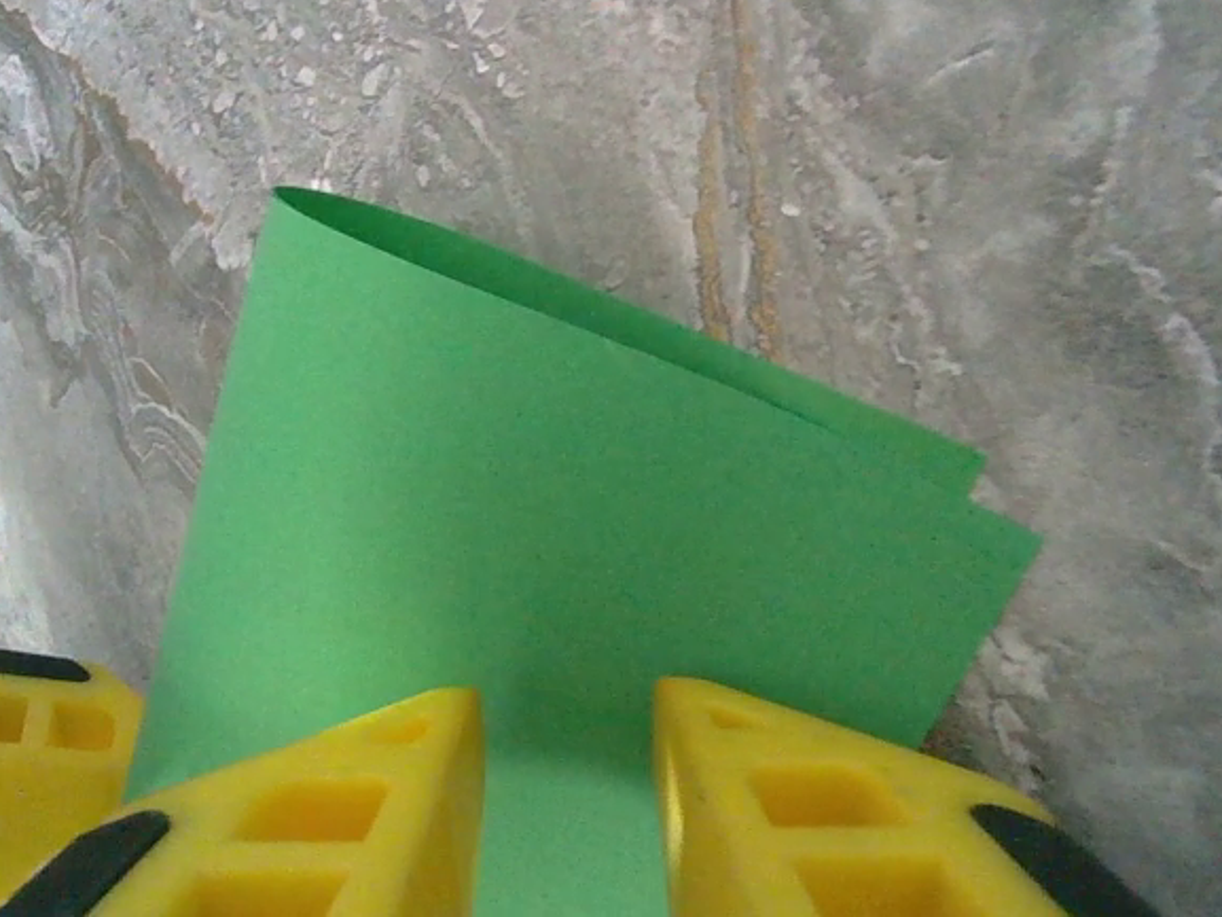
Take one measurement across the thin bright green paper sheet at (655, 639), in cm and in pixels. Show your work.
Real span ≈ 8.9 cm
Opposite edges: (202, 483), (923, 732)
Apparent span = √((923 - 202)² + (732 - 483)²) = 763 px
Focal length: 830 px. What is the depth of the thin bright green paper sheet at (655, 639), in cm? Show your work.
Distance = focal length · real span / apparent span = 830 · 8.9 / 763 = 9.7 cm
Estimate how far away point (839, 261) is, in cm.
8.4
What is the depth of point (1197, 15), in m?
0.067
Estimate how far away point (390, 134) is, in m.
0.120
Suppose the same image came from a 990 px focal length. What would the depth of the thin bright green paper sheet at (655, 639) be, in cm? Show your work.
Distance = focal length · real span / apparent span = 990 · 8.9 / 763 = 11.5 cm
